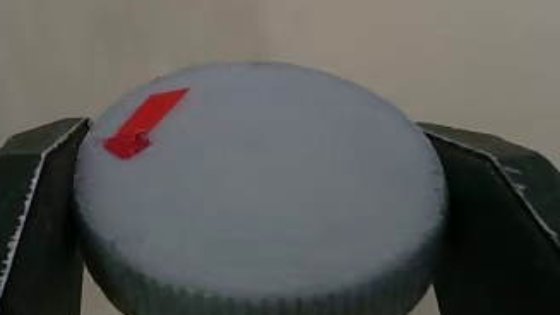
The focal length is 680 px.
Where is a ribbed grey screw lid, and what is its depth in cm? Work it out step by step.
Location: (262, 202)
Endpoints: (79, 210), (444, 210)
Size in the image = 444 - 79 = 365 px
Actual size ≈ 4.2 cm
Depth = focal length · actual size / size in the image = 680 · 4.2 / 365 = 7.8 cm
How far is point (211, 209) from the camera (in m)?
0.078
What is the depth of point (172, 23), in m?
0.169
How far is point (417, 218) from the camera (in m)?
0.076
